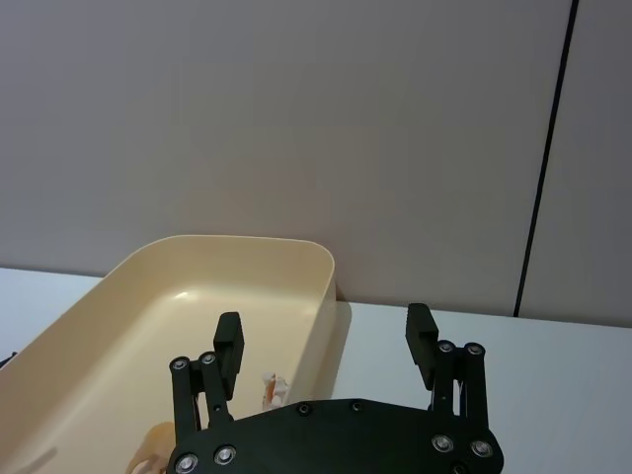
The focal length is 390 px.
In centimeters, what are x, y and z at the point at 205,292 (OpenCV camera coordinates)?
(-14.2, 7.1, 49.0)

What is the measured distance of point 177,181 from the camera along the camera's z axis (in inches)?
17.25

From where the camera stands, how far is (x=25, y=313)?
52.9cm

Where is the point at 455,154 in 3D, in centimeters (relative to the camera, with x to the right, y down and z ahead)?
(12.2, -7.3, 34.2)

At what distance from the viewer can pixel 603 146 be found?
0.308 metres

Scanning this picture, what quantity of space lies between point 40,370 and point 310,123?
0.341 metres

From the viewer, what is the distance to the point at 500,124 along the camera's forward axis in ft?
1.049

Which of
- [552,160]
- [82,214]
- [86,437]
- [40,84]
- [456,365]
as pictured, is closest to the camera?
[456,365]

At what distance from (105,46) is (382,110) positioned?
0.273 m

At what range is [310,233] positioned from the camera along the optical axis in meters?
0.429

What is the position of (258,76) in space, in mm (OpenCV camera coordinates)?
(-54, -145, 348)

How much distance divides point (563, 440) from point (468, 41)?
320 millimetres

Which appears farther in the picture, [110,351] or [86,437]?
[110,351]

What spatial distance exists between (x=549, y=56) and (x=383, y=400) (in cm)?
30.9

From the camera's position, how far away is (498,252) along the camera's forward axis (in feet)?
1.250

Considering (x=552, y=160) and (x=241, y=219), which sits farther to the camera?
(x=241, y=219)

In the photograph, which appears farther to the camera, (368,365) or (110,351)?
(110,351)

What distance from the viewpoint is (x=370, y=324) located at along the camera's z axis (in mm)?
423

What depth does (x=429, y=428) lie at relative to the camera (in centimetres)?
10.7

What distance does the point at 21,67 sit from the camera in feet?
1.336

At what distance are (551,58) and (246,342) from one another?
1.248 feet

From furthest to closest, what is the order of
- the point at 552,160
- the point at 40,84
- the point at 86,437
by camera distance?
the point at 40,84
the point at 86,437
the point at 552,160

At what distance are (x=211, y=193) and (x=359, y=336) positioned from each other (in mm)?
226
